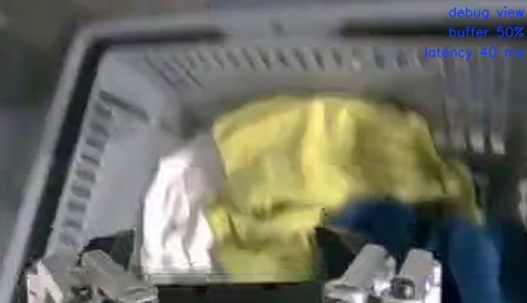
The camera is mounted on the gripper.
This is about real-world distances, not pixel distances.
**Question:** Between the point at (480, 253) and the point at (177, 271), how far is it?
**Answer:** approx 11.8 inches

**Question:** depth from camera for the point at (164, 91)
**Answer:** Depth: 21.0 inches.

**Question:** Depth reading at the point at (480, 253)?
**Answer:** 13.1 inches.

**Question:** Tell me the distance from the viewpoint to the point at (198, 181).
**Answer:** I'd estimate 21.2 inches.

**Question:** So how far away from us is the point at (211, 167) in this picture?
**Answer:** 21.2 inches from the camera.

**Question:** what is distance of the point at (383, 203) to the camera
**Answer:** Its depth is about 15.8 inches.

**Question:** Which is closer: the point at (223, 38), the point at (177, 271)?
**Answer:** The point at (223, 38) is nearer the lens.

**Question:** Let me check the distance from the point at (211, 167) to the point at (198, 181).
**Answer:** Roughly 0.8 inches.

